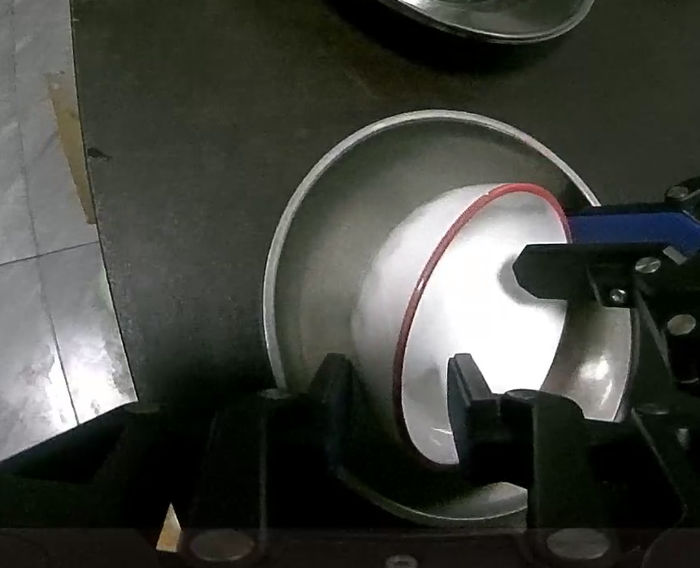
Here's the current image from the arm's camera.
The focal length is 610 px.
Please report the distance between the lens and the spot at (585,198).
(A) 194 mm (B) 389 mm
A
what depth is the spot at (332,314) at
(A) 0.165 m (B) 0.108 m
A
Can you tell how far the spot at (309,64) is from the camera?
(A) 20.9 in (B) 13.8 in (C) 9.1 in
C
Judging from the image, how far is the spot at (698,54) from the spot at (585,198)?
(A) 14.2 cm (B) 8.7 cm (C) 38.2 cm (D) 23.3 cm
D
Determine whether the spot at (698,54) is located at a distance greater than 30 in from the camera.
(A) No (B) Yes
A
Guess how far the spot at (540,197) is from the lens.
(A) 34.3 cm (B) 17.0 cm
B
